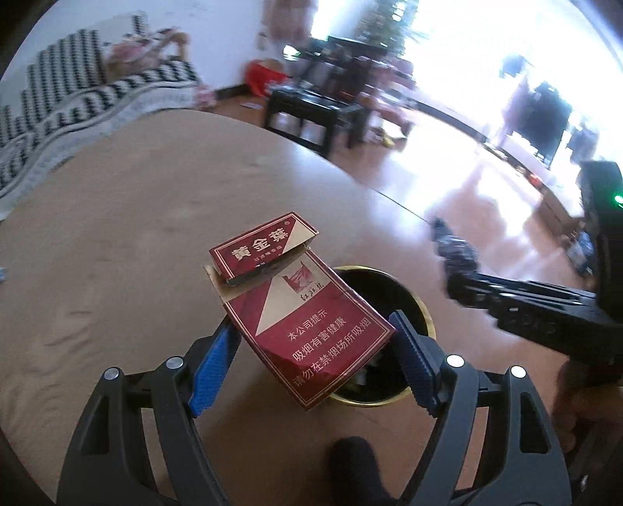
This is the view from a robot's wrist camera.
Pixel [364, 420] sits 0.474 metres from the camera.
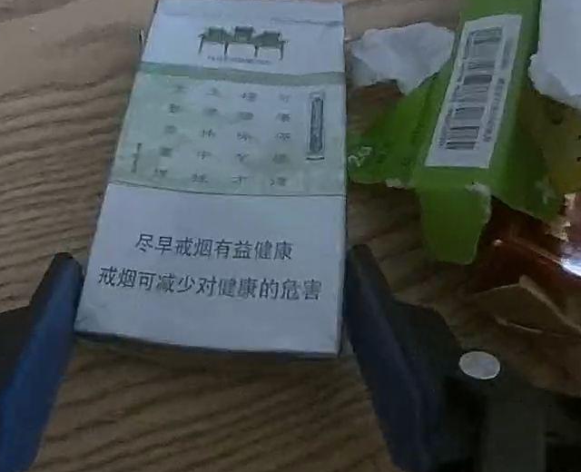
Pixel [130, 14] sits 0.164 metres from the camera.
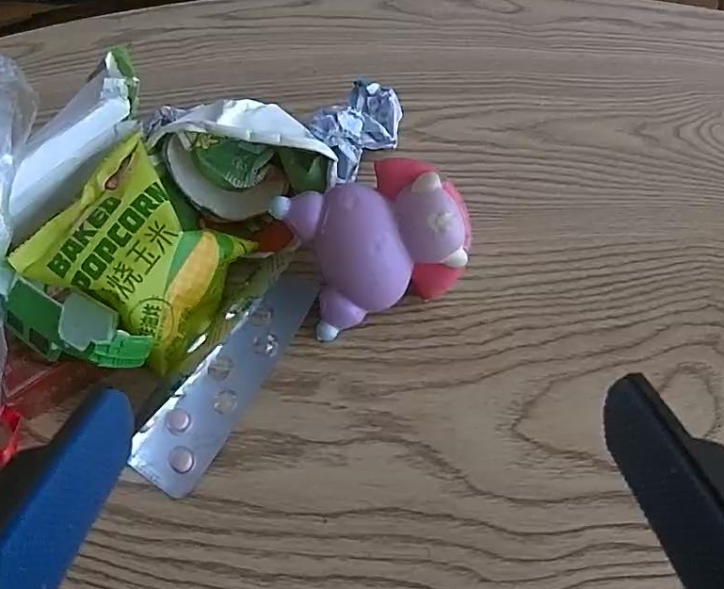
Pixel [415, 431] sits 0.221 metres from the camera.
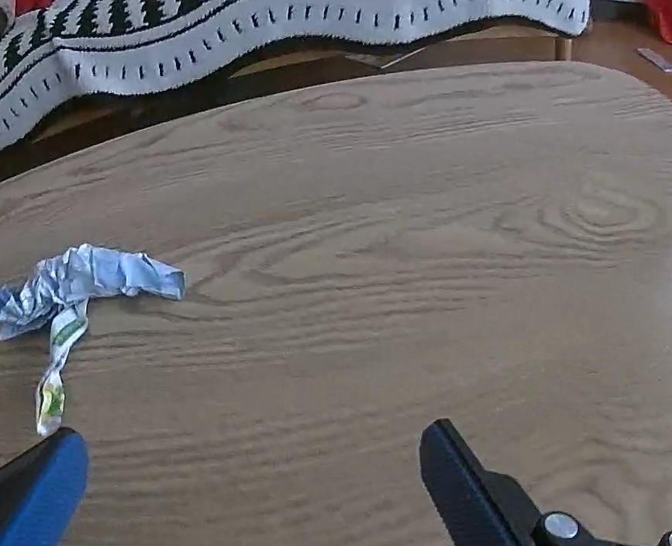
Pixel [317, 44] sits 0.791 metres from the camera.
